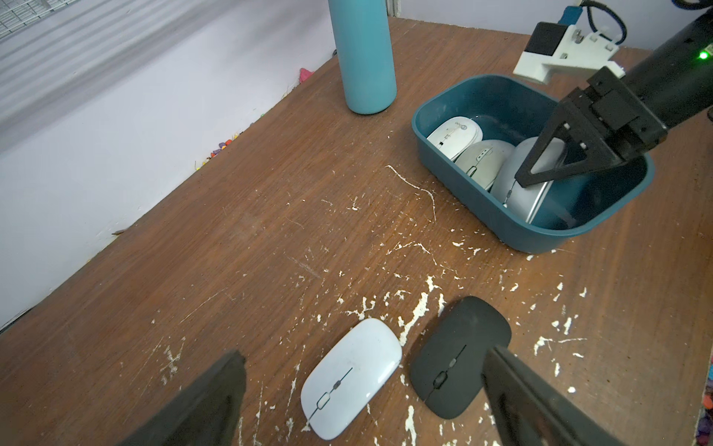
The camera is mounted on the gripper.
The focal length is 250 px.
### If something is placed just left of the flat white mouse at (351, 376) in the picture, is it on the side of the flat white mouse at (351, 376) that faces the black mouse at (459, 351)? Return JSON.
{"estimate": "no"}

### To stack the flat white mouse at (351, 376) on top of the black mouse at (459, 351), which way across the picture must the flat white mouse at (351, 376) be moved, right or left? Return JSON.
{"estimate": "right"}

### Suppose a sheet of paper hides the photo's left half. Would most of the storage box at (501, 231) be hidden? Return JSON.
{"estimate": "no"}

